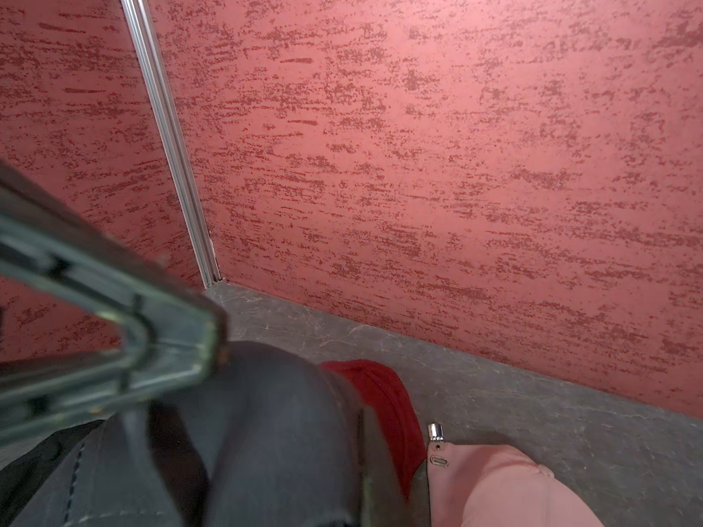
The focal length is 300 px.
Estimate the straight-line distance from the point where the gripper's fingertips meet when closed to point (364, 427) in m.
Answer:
0.014

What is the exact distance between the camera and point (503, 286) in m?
0.486

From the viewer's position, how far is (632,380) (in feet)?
1.501

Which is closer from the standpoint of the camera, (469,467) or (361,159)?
(469,467)

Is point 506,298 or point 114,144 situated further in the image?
point 114,144

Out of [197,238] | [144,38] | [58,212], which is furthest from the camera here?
[197,238]

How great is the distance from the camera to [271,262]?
2.398ft

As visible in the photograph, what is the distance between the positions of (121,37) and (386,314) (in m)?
0.733

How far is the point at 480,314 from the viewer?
0.527 metres

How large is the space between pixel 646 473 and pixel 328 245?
0.573 meters

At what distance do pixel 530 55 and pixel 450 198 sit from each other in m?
0.188

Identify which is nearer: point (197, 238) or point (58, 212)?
point (58, 212)

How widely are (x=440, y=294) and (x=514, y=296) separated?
12.0 cm

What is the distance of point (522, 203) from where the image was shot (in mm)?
420

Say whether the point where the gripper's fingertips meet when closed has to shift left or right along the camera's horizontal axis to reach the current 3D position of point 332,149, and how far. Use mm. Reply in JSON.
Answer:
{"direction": "left", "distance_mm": 34}

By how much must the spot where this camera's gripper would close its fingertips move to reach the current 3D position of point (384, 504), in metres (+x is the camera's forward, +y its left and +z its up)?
(-0.032, -0.005, 0.001)

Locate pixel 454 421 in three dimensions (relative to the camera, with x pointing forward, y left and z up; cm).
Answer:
(45.6, -15.9, -22.6)

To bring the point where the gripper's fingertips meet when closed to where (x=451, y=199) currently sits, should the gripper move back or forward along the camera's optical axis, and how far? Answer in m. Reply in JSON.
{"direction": "forward", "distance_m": 0.367}

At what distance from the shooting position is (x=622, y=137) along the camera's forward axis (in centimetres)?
34.2

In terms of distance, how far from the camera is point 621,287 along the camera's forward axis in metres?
0.409

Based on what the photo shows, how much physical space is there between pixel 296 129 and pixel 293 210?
0.501 ft

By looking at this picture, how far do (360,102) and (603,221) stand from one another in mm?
376

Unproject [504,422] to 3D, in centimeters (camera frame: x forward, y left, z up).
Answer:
(45.1, -23.3, -22.5)

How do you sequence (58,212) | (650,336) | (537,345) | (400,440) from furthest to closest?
(537,345) > (650,336) > (400,440) > (58,212)

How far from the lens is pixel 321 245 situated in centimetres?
63.2

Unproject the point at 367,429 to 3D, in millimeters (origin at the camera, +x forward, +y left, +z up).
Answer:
(84, -5, -43)

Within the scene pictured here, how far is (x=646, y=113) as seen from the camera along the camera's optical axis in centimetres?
32.5
